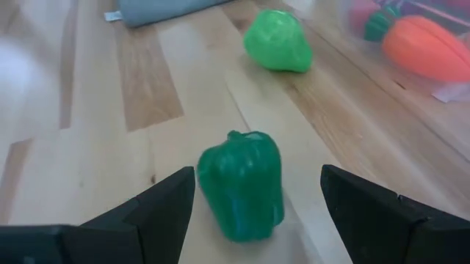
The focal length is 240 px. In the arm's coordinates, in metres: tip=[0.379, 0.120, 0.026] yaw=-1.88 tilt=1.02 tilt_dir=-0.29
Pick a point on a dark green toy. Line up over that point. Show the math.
Dark green toy: pixel (239, 166)
Going straight down, the gripper lands at: (258, 177)
Error right in the image ≈ -0.010 m
Error up in the image ≈ 0.004 m
Image right, in the arm's axes = (cos(yaw), sin(yaw)) = (cos(-1.88), sin(-1.88)) = (-0.304, -0.953)
Image up, in the arm's axes = (-sin(yaw), cos(yaw)) = (0.953, -0.304)
Move = error right × image right + error up × image up = -0.010 × (-0.304, -0.953) + 0.004 × (0.953, -0.304) = (0.007, 0.008) m
New position = tip + move = (0.379, 0.120) + (0.007, 0.008) = (0.386, 0.128) m
Distance to move = √(0.007² + 0.008²) = 0.011 m
Lined up to begin with (within 0.02 m)? 0.011 < 0.02, so yes
